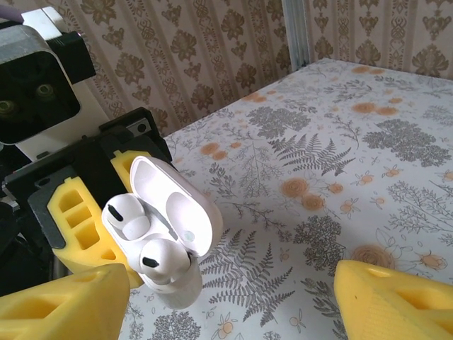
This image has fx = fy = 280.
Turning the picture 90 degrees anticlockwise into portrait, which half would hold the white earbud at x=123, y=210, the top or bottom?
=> bottom
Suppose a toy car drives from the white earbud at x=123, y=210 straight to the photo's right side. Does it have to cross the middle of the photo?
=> yes
